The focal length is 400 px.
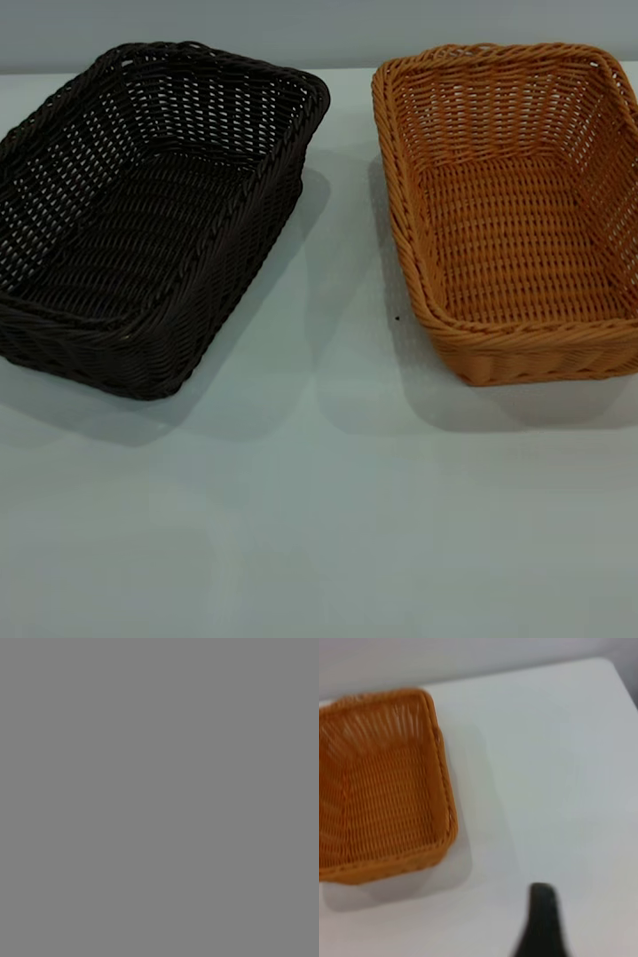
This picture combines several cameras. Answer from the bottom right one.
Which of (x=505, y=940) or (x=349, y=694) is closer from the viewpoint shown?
(x=505, y=940)

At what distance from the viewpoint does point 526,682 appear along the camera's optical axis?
727 mm

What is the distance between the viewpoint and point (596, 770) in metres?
0.600

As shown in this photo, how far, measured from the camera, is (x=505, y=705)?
696 mm

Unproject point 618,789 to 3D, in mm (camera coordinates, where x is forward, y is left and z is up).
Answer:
(576, -200, 11)

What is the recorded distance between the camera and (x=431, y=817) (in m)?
0.566

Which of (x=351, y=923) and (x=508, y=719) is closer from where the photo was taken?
(x=351, y=923)

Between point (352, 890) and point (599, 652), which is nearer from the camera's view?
point (352, 890)

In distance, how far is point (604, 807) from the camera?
1.838ft

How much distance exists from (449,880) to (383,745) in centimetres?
25.8

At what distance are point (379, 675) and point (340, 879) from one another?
1.369 ft

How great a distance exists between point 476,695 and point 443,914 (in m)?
0.397

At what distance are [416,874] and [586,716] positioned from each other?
0.376 metres

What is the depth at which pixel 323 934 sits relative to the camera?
48.8 centimetres

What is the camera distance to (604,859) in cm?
51.4

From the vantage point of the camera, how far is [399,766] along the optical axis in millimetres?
627

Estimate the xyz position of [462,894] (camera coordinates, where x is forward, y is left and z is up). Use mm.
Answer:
(502, 19, -120)

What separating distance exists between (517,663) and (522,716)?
131mm

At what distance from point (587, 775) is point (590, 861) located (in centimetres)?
14.0

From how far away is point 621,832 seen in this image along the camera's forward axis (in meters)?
0.536

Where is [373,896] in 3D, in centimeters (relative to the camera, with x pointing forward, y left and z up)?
(51.0, 13.2, -12.4)
